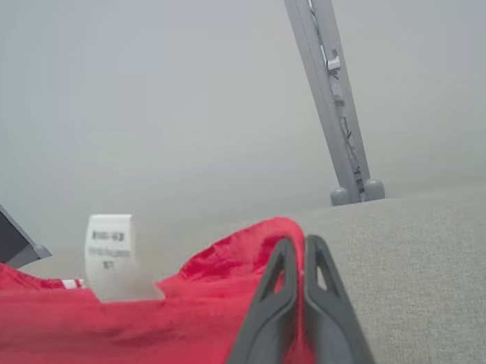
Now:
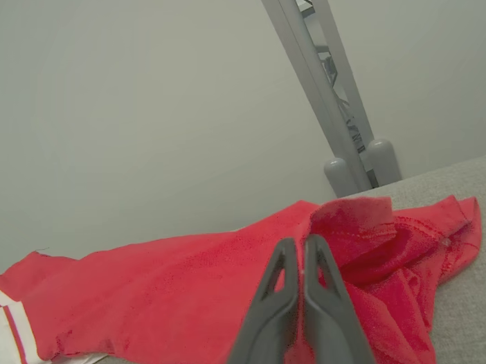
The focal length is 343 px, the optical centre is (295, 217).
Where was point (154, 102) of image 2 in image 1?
[218, 126]
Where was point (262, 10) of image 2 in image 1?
[305, 81]
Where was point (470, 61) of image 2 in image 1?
[441, 136]
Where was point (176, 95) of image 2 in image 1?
[236, 124]
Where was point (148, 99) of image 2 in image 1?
[215, 124]
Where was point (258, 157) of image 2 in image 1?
[284, 178]
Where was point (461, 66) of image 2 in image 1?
[434, 138]
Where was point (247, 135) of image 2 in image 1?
[279, 161]
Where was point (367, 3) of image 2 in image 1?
[375, 88]
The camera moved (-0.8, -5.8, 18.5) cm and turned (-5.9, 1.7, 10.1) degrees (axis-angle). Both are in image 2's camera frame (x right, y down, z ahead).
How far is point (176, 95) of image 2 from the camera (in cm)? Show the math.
Match in image 1: (236, 124)
Lens distortion: small
Corrected for the turn = (236, 124) rotated by (5.9, -1.7, -10.1) degrees = (204, 98)
Parallax in x = 204 - 176 = 28 px
Pixels from centre = 204 - 295 = -91 px
Depth = (focal length * move right - pixels from centre * move ahead) / parallax = (343 * (-0.8) - (-91) * 18.5) / 28 = (-274.4 - (-1683.5)) / 28 = 1409.1 / 28 = 50.3 cm
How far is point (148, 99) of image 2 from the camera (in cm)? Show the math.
Match in image 1: (215, 124)
Lens distortion: small
Corrected for the turn = (215, 124) rotated by (5.9, -1.7, -10.1) degrees = (183, 101)
Parallax in x = 183 - 148 = 35 px
Pixels from centre = 183 - 295 = -112 px
Depth = (focal length * move right - pixels from centre * move ahead) / parallax = (343 * (-0.8) - (-112) * 18.5) / 35 = (-274.4 - (-2072)) / 35 = 1797.6 / 35 = 51.4 cm
